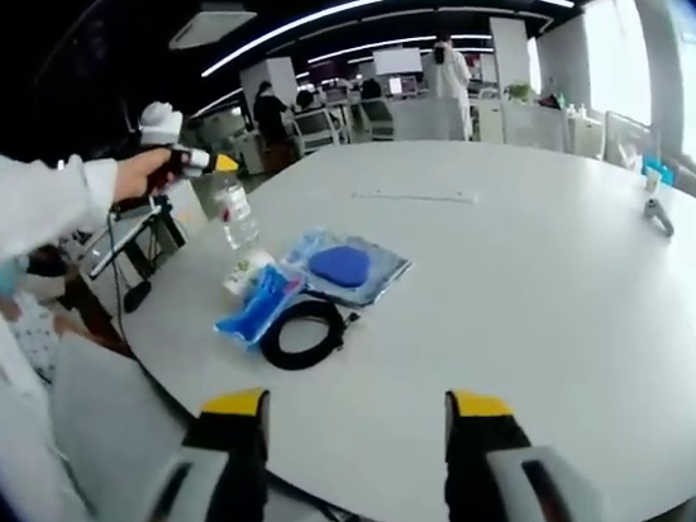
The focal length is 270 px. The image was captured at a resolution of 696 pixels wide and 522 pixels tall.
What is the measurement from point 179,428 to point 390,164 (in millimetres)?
865

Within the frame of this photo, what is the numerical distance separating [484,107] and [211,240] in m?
3.034

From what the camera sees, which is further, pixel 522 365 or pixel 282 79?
pixel 282 79

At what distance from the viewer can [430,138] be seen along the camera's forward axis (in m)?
1.509

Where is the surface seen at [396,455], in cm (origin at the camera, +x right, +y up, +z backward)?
(4.4, -17.4, -18.8)

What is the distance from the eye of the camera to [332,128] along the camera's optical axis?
9.015 feet

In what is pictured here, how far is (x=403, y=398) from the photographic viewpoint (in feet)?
0.771

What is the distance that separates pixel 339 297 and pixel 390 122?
8.796 feet

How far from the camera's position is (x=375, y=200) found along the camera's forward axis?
24.05 inches

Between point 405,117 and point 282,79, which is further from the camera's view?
point 282,79

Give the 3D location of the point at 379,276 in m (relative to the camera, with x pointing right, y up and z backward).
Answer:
(0.045, -0.023, -0.378)

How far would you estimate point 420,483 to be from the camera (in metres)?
0.161

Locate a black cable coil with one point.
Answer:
(304, 335)

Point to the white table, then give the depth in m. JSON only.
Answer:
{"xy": [532, 288], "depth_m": 0.303}

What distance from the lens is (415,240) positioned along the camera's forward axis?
0.447 meters

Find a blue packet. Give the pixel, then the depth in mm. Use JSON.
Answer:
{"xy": [256, 305], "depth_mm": 333}

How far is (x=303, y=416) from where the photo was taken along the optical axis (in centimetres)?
23.8

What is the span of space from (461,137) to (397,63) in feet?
6.621

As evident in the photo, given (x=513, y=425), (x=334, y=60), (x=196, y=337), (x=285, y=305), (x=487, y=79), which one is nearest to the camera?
(x=513, y=425)

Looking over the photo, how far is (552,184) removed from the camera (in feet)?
1.773

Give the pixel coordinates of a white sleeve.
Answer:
[25, 205]
